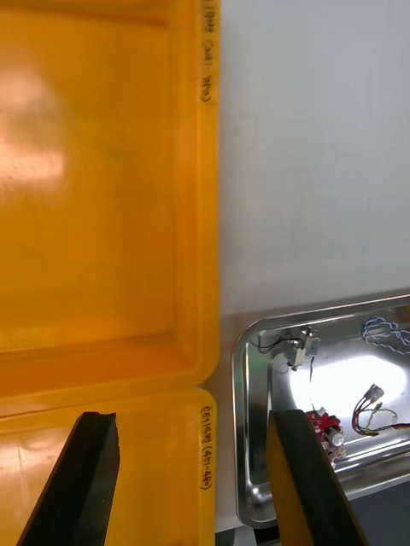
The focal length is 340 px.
[INFO] larger camera distance point column 351, row 458 or point column 260, row 252: point column 351, row 458
[INFO] measured distance point column 174, row 482 to the tray at column 248, row 426: 10.1 centimeters
[INFO] the tray at column 248, row 426 depth: 37.5 centimeters
[INFO] point column 41, row 218 depth estimate: 27.4 centimeters
[INFO] distance camera to point column 227, row 215: 31.9 centimeters
